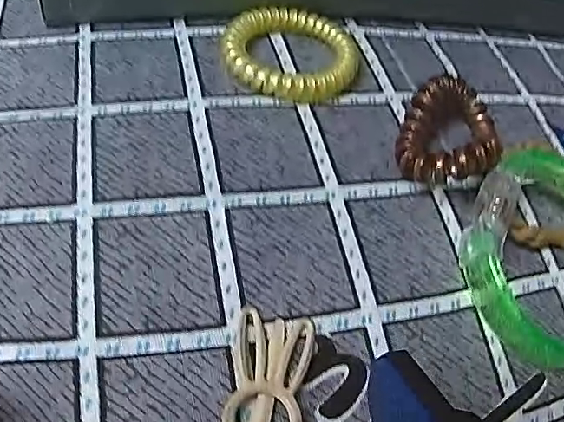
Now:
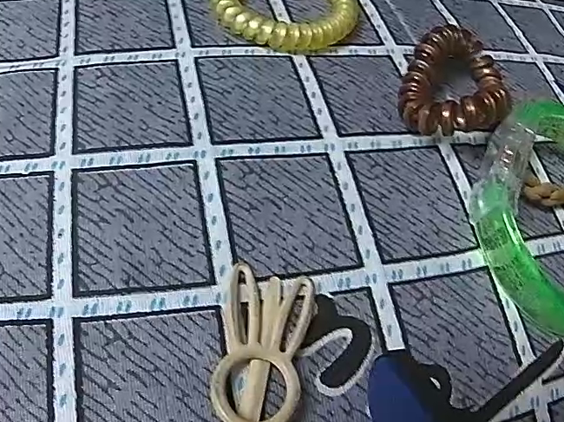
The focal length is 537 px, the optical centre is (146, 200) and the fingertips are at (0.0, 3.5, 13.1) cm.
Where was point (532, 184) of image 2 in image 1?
[519, 226]
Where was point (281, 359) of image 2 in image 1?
[284, 393]
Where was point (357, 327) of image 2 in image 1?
[354, 363]
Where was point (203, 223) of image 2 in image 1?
[214, 269]
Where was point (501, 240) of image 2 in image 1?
[487, 282]
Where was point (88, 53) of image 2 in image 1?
[105, 102]
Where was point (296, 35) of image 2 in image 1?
[300, 85]
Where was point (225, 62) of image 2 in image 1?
[233, 112]
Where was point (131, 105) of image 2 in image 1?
[147, 155]
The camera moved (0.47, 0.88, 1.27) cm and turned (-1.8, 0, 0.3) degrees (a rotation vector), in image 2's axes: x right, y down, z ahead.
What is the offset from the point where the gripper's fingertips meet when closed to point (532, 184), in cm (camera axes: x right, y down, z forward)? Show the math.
Same point in image 1: (519, 226)
Lens distortion: too large to triangulate
Depth ≈ 13.8 cm
Right of the camera ≈ 12.2 cm
Down from the camera ≈ -0.5 cm
Offset = (right, down, depth) − fingertips = (12.2, -0.5, 13.8) − (0.0, 3.5, 13.1) = (12.2, -4.0, 0.7) cm
Would the fingertips close on that exact spot? no
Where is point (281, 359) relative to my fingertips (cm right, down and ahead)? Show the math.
Same point in image 1: (284, 393)
Lens distortion: too large to triangulate
Depth ≈ 11.2 cm
Right of the camera ≈ 3.0 cm
Down from the camera ≈ 3.5 cm
Offset = (right, down, depth) − fingertips = (3.0, 3.5, 11.2) − (0.0, 3.5, 13.1) = (3.0, 0.0, -1.9) cm
Would the fingertips close on that exact spot? maybe
